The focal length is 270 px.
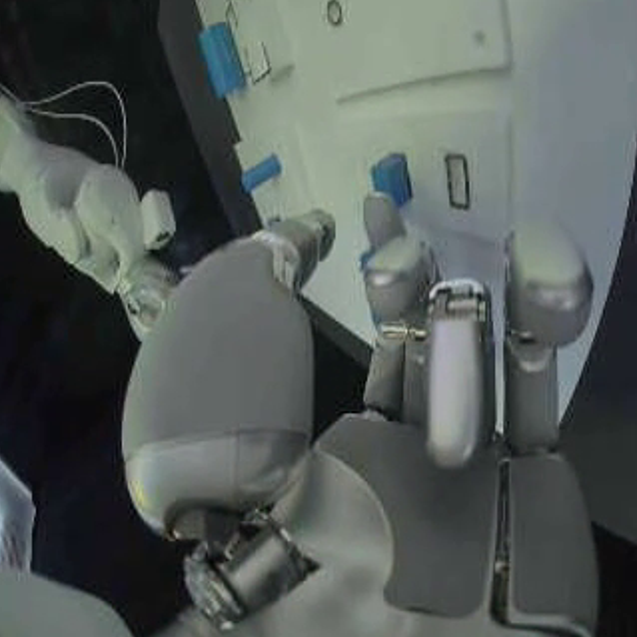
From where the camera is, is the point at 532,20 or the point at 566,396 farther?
the point at 566,396

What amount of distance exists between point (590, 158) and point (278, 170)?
243mm

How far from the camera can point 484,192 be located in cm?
10.4

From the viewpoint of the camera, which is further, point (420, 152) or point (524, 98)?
point (420, 152)

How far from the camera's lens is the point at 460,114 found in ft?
0.312

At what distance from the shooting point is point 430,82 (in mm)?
98

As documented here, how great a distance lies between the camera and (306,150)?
20.9cm

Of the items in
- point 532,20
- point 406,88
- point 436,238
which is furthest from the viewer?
point 436,238

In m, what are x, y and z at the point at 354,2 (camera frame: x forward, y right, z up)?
(0.095, 0.014, 0.126)

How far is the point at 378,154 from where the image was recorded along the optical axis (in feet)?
0.487

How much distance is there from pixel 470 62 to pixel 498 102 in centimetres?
1.9

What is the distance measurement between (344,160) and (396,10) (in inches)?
3.81

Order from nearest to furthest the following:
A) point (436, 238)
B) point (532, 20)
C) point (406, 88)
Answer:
point (532, 20), point (406, 88), point (436, 238)

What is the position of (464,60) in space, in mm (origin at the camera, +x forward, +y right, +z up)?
(76, 57, 82)

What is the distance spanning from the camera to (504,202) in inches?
3.90

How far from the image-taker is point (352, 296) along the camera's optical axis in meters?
0.293

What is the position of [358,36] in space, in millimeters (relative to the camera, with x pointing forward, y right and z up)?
(106, 17, 116)

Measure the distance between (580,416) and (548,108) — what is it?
0.534 feet

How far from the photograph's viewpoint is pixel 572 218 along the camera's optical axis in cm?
7.8

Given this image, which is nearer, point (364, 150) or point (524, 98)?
point (524, 98)

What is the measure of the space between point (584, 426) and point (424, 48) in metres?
0.216

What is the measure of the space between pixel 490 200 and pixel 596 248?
54 millimetres

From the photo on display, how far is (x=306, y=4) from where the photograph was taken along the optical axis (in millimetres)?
120
